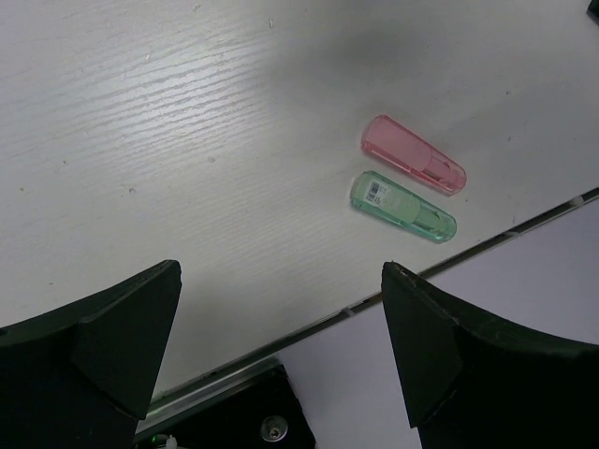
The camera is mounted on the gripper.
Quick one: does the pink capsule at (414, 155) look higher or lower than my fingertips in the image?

higher

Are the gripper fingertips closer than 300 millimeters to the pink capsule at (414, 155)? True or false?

true

